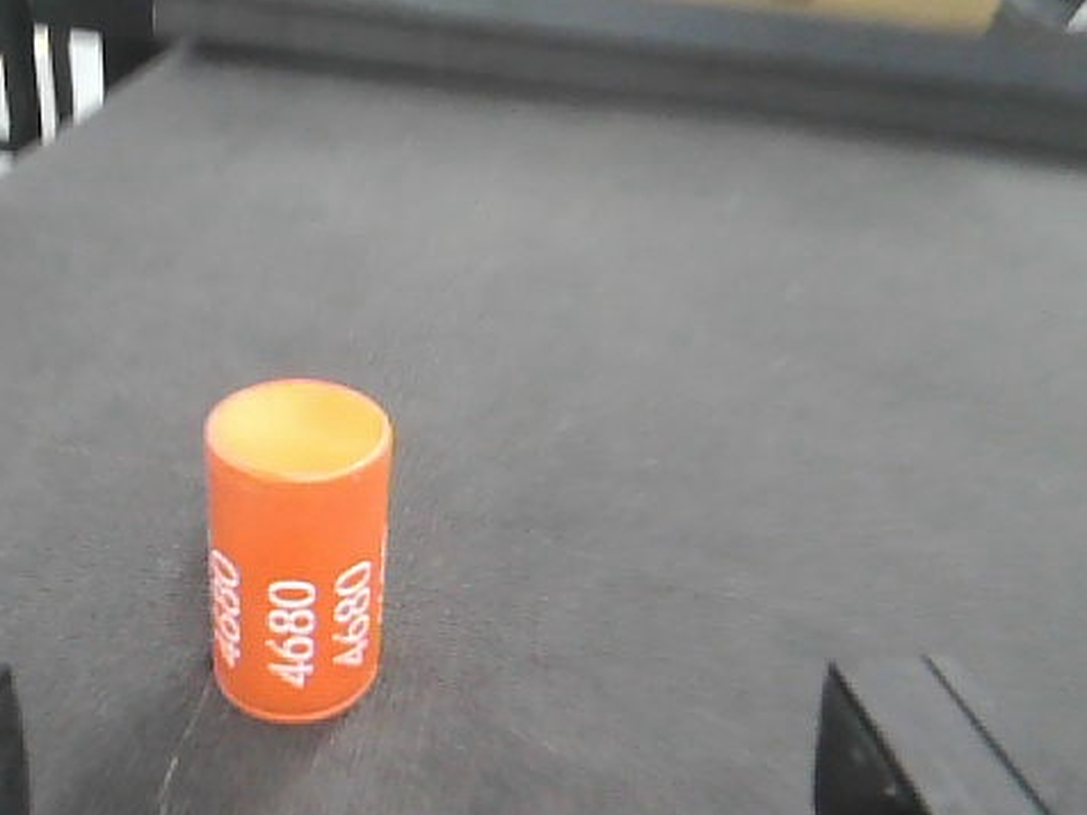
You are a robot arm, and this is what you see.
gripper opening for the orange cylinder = 4.2 centimetres.
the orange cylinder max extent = 8.7 centimetres.
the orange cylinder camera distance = 25.9 centimetres.
